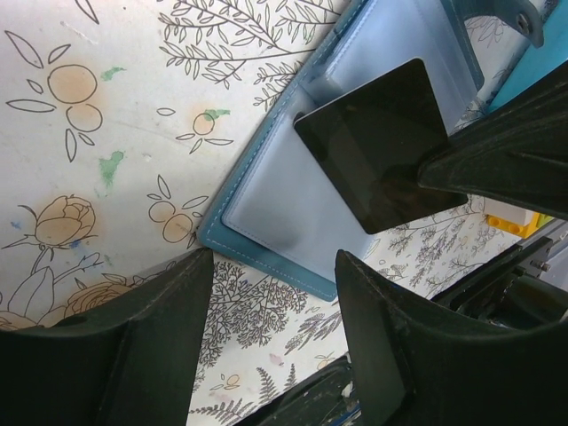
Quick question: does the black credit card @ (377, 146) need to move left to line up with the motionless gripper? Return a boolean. True
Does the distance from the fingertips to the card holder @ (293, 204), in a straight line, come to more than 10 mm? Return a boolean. True
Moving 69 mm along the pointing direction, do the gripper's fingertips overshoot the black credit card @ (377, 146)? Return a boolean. True
